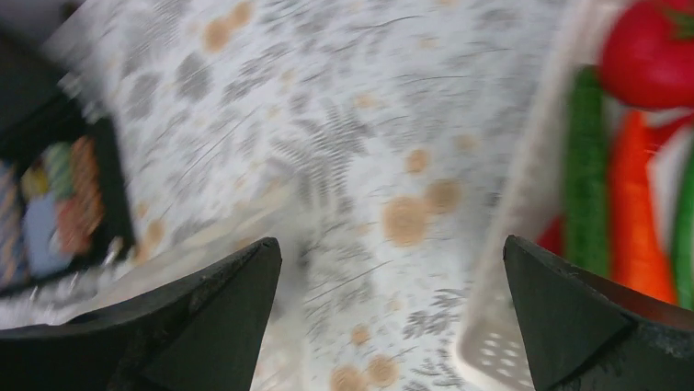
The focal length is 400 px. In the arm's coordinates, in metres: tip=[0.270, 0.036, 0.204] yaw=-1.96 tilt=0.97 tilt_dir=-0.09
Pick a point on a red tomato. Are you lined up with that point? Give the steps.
Red tomato: pixel (680, 43)
Spot straight below the gripper: (490, 227)
Offset right in the picture ≈ 0.123 m
Offset up in the picture ≈ 0.110 m
Picture right, in the arm's axes = (cos(yaw), sin(yaw)) = (cos(-1.96), sin(-1.96)) = (-0.379, -0.925)
Picture up, in the arm's axes = (-sin(yaw), cos(yaw)) = (0.925, -0.379)
Move = offset right × picture right + offset up × picture up = 0.123 × (-0.379, -0.925) + 0.110 × (0.925, -0.379) = (0.055, -0.155) m
New position = tip + move = (0.270, 0.036) + (0.055, -0.155) = (0.325, -0.119) m
Length of the move = √(0.055² + (-0.155)²) = 0.164 m
Lined up (within 0.02 m)? 0.164 ≥ 0.02, so no
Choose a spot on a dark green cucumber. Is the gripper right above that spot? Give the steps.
Dark green cucumber: pixel (585, 193)
Spot straight below the gripper: (490, 227)
Offset right in the picture ≈ 0.071 m
Offset up in the picture ≈ 0.025 m
Picture right, in the arm's axes = (cos(yaw), sin(yaw)) = (cos(-1.96), sin(-1.96)) = (-0.379, -0.925)
Picture up, in the arm's axes = (-sin(yaw), cos(yaw)) = (0.925, -0.379)
Move = offset right × picture right + offset up × picture up = 0.071 × (-0.379, -0.925) + 0.025 × (0.925, -0.379) = (-0.004, -0.075) m
New position = tip + move = (0.270, 0.036) + (-0.004, -0.075) = (0.266, -0.039) m
Length of the move = √((-0.004)² + (-0.075)²) = 0.075 m
Lined up (within 0.02 m)? 0.075 ≥ 0.02, so no
